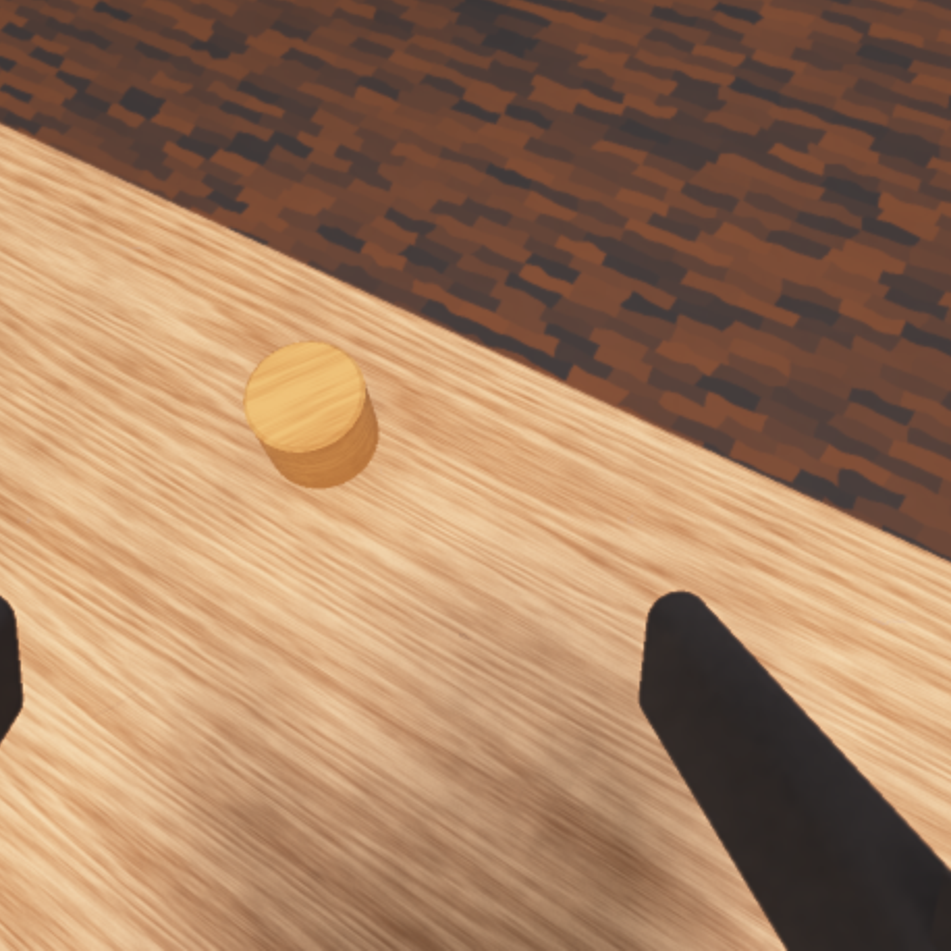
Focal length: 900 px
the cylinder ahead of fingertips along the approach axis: 0.15 meters
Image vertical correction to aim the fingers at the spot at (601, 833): Down
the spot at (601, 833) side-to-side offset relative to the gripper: Right 0.07 meters
